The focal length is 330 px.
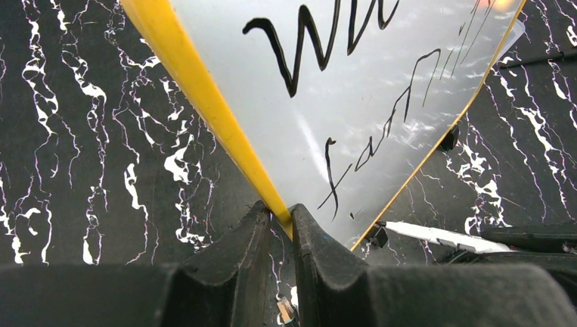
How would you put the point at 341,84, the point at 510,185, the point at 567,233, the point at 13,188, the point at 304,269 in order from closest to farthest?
the point at 304,269
the point at 341,84
the point at 567,233
the point at 13,188
the point at 510,185

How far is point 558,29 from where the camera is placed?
45.3 centimetres

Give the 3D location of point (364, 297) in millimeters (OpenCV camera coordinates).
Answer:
(8, 15, 36)

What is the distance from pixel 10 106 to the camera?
1.221ft

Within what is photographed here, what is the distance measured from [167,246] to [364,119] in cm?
28.0

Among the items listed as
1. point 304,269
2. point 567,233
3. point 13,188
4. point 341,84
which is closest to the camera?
point 304,269

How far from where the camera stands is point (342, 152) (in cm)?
15.2

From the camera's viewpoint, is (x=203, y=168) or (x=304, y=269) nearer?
(x=304, y=269)

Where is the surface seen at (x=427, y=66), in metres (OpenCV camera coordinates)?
(0.074, -0.051, 0.175)

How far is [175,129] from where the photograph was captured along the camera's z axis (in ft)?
1.25

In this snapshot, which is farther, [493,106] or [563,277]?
[493,106]

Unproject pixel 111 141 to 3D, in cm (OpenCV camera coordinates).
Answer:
(-20.3, -2.5, 37.1)

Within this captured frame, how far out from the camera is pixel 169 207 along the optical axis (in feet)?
1.17

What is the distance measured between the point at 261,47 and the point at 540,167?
0.46 metres

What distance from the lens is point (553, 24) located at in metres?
0.46

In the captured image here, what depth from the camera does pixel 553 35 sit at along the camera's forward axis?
45.0 cm

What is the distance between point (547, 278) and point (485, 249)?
7.90 inches

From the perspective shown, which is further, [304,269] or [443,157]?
[443,157]

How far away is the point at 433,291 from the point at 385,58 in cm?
11.3

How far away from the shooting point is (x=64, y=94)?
38.1 cm

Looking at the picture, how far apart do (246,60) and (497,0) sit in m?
0.21

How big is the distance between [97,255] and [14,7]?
1.077 ft

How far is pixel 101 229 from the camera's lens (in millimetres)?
347
